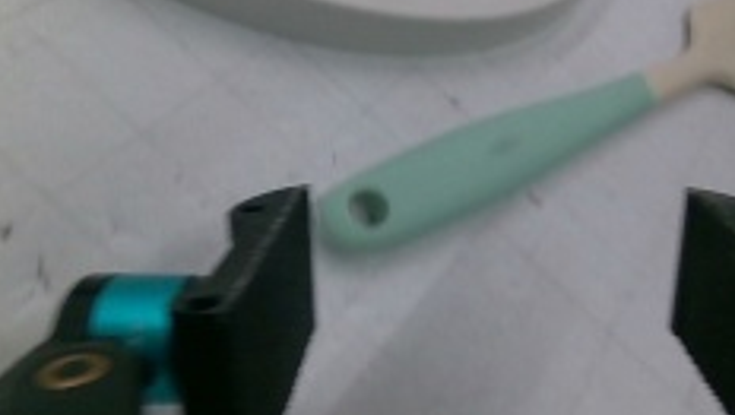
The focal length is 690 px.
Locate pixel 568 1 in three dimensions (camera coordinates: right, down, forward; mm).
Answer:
(53, -54, 177)

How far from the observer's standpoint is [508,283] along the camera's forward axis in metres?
0.141

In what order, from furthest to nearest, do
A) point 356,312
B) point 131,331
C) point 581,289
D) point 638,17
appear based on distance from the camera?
1. point 638,17
2. point 581,289
3. point 356,312
4. point 131,331

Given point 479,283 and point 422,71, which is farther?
point 422,71

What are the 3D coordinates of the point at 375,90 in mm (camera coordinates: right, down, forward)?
(2, -26, 151)

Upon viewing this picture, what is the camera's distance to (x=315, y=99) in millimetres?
144

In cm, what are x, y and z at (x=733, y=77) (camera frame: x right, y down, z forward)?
(11.6, -4.1, 20.8)

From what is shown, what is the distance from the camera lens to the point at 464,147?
0.148 metres

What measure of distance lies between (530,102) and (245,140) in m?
0.073

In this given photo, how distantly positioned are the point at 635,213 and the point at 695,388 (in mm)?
43

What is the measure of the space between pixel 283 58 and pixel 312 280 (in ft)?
0.208

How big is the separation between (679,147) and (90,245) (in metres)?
0.150

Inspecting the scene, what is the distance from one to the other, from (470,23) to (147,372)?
11.5 centimetres

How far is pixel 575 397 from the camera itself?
0.441 feet

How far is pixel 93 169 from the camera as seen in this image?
0.120 metres

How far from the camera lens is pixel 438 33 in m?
0.156

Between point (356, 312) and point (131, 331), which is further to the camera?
point (356, 312)

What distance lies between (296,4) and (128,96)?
0.124 ft

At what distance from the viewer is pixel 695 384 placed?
0.148 m

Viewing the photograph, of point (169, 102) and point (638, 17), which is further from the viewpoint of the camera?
point (638, 17)

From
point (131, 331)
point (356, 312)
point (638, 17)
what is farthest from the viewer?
point (638, 17)

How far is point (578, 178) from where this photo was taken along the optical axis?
16.2 centimetres

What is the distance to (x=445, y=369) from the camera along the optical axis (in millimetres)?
127
